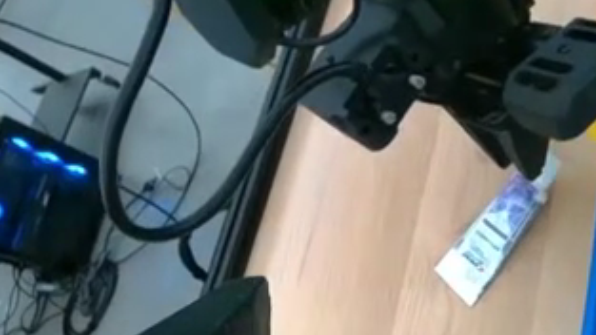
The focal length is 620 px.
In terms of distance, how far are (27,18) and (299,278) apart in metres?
4.484

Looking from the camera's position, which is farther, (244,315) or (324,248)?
(324,248)

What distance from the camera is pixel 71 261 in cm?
254.0

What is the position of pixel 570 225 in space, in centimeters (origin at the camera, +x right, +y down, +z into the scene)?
(15.7, 3.3, 33.8)

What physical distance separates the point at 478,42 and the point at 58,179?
2.492 meters

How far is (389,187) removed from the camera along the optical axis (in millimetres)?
446

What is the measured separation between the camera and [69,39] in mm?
3769

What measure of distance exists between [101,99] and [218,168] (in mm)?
1182

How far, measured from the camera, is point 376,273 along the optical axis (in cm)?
42.0

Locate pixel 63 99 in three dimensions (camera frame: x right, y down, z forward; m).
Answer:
(-1.096, -0.320, 3.100)

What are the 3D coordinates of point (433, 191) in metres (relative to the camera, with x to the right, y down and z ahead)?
(0.094, 0.016, 0.417)

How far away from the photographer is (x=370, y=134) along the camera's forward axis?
0.867ft

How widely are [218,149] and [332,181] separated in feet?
5.821

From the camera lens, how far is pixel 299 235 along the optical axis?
0.489 metres

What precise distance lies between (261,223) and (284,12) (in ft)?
1.038

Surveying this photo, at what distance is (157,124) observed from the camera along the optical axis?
264.0cm

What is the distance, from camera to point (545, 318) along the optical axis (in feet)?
1.067

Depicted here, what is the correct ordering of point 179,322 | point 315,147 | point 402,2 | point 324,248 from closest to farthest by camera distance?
point 179,322
point 402,2
point 324,248
point 315,147

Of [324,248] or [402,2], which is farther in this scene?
[324,248]

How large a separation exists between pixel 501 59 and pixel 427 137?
17.1 cm

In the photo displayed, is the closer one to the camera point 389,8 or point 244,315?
point 244,315

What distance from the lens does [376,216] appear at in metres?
0.443

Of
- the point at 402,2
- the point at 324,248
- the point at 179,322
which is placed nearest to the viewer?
the point at 179,322
